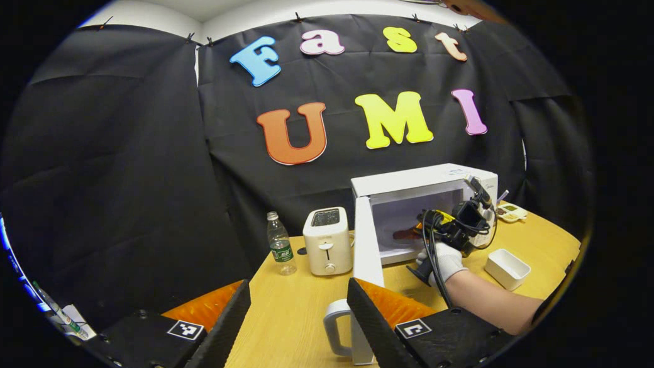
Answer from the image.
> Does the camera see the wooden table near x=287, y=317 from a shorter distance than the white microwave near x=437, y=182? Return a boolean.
True
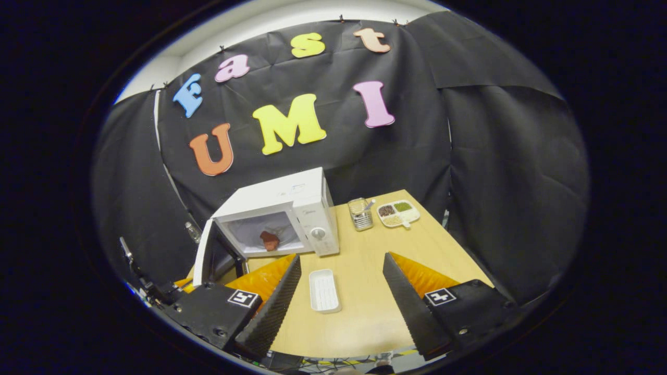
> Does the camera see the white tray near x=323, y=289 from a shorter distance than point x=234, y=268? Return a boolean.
True
